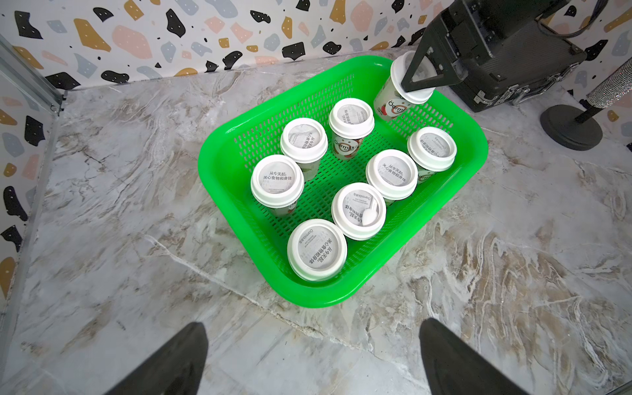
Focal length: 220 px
To get the tool pointing straight at the green basket at <247, 139>, which way do I go and by how much? Roughly is fine. Write numbers in words.
Answer: left ninety-eight millimetres, up twenty-one millimetres
How should I move, left or right, to get my gripper in line with the yogurt cup at <277, 181>?
Answer: left
The green basket at <247, 139>: how far in front of the fingers, along the direction the hand points? Roughly is fine. Write numbers in words.
Answer: two hundred seventy-six millimetres
I'd like the distance from the camera to the yogurt cup at <277, 181>. Roughly is fine. Write numbers in words.
Answer: three hundred millimetres
